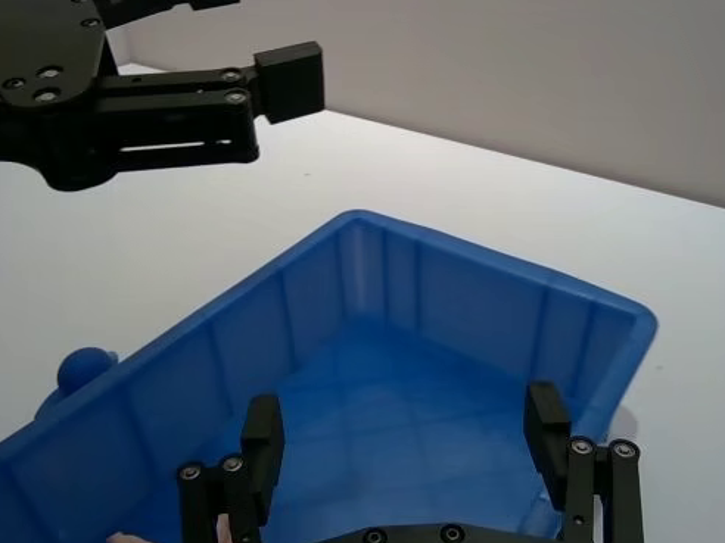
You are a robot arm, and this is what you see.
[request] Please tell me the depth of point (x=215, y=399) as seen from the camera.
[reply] 29.0 cm
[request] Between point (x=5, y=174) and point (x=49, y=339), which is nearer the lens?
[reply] point (x=49, y=339)
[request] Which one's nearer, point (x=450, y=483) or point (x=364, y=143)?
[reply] point (x=450, y=483)
